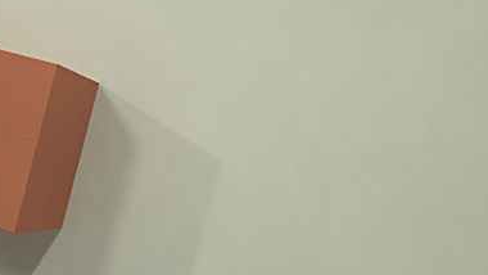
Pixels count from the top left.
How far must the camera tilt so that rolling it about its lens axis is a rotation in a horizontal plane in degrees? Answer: 11
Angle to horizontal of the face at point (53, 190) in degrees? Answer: 90
